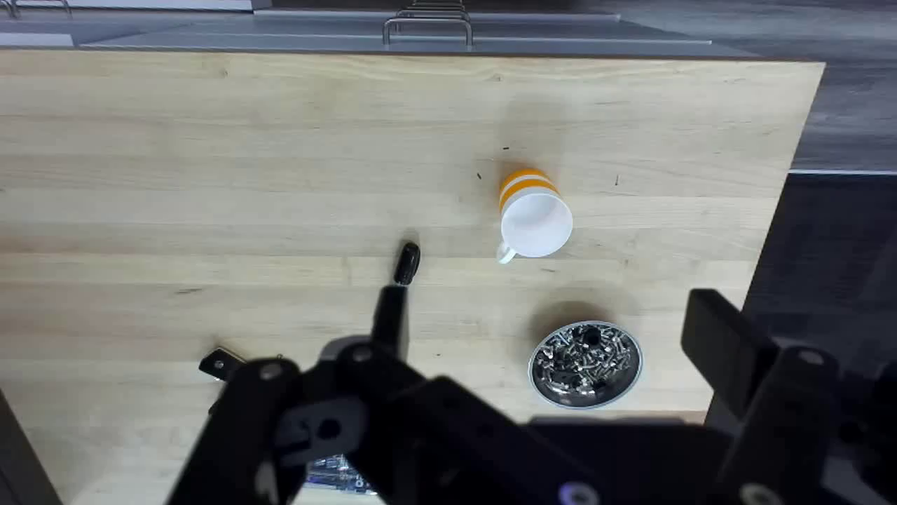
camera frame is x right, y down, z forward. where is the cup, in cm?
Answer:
8.7, -3.6, 52.7
